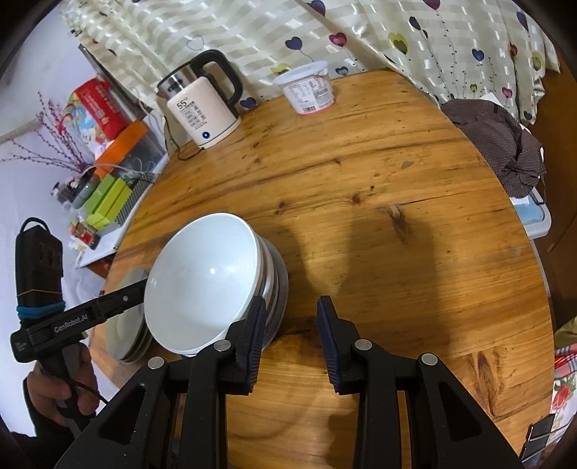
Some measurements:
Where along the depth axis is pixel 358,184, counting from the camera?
23.0 centimeters, roughly.
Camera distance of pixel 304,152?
31.1 centimeters from the camera.
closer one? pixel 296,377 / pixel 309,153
Looks like pixel 296,377.
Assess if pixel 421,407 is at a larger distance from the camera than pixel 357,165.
no
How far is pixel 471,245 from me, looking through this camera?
13.9 centimeters.
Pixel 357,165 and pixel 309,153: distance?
Just about 8.5 centimeters.
